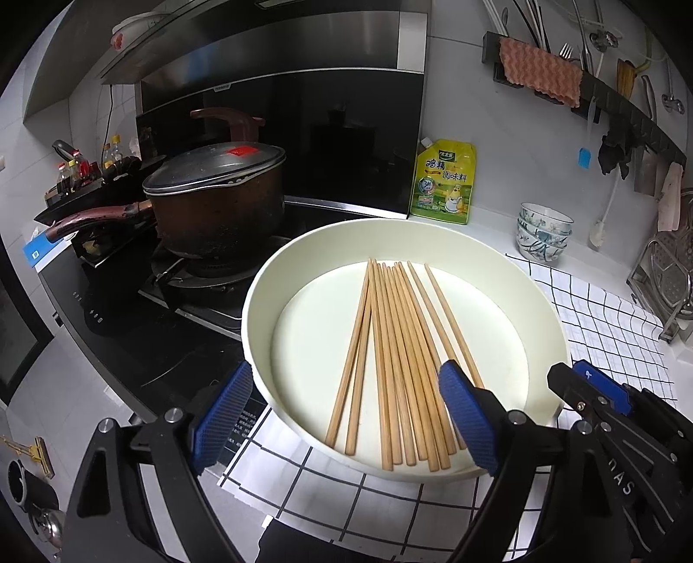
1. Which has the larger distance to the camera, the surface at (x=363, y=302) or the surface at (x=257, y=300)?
the surface at (x=363, y=302)
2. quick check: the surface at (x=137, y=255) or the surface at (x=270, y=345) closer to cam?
the surface at (x=270, y=345)
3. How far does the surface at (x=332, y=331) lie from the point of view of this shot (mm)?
253 mm
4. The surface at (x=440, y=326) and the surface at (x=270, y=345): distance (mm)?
169 mm
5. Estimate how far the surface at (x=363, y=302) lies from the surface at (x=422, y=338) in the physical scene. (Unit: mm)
73 mm
